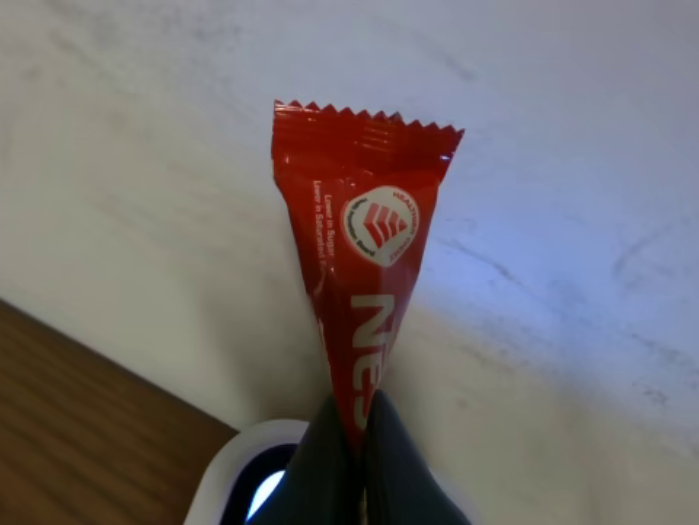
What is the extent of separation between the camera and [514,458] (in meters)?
0.180

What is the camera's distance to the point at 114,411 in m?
0.205

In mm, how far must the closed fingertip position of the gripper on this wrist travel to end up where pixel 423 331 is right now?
70

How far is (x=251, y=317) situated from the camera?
0.574 feet

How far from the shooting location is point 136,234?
0.167 m

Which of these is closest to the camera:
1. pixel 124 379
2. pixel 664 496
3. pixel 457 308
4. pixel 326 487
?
pixel 326 487

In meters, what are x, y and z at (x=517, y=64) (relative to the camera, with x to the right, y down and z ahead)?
(0.039, -0.046, 0.110)

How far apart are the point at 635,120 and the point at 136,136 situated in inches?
5.44

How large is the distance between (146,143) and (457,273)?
0.104 m

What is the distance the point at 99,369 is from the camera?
21.5cm

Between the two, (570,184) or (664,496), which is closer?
(570,184)

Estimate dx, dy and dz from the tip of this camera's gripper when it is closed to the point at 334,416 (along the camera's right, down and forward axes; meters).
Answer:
(-0.002, -0.007, -0.012)

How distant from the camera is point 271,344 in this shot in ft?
0.589

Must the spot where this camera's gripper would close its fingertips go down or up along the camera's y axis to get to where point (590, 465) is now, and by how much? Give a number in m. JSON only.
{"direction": "down", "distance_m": 0.040}

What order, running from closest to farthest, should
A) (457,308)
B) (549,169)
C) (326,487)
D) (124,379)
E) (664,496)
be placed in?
(326,487)
(549,169)
(457,308)
(664,496)
(124,379)

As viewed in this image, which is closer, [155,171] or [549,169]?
[549,169]

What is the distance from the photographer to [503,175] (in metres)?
0.125

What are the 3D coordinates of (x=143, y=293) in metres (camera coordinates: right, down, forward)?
(-0.080, 0.012, 0.184)

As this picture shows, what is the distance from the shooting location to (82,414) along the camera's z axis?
0.199 meters

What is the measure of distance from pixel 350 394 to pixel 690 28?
103 millimetres

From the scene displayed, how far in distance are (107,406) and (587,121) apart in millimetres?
211

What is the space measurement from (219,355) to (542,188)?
0.444 feet

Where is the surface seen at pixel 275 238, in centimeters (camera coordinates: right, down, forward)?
(-2.4, -0.8, 15.3)

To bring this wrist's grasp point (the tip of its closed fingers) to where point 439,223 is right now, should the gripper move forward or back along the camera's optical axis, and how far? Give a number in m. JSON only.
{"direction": "forward", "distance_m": 0.042}

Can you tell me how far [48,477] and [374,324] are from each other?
17.1 centimetres

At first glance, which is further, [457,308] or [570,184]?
[457,308]

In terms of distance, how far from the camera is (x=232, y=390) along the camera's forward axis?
0.657 feet
